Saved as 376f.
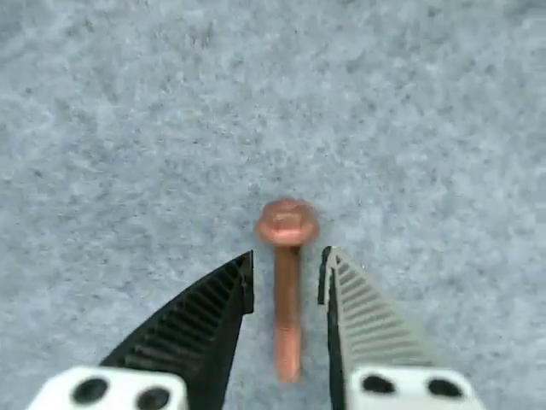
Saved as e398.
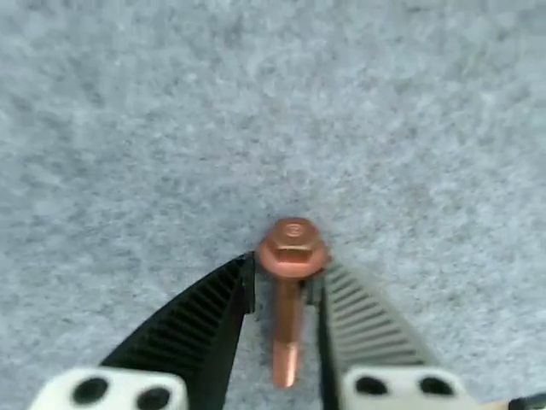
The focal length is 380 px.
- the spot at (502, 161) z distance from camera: 0.110 meters
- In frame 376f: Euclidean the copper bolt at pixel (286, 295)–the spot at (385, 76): 0.079 meters
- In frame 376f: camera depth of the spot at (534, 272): 0.132 meters
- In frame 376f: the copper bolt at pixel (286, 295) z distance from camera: 0.137 meters
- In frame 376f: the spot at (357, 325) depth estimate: 0.091 meters
